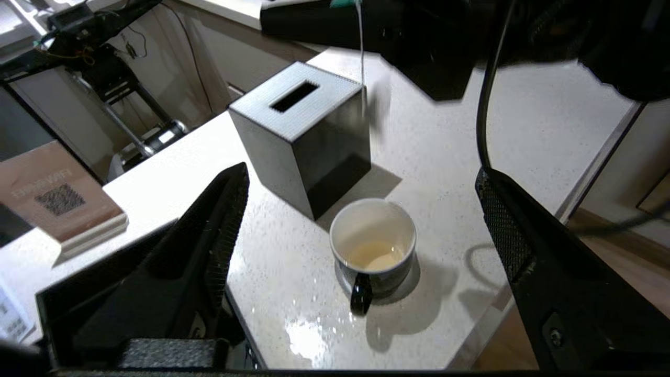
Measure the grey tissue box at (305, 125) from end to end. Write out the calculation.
Physical size ≈ 19.0 cm
Edges: (273, 76), (347, 190)
Size in the image = √((347 - 273)² + (190 - 76)²) = 136 px
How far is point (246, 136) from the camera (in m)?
0.468
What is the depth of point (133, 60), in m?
1.441
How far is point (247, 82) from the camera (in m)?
1.387
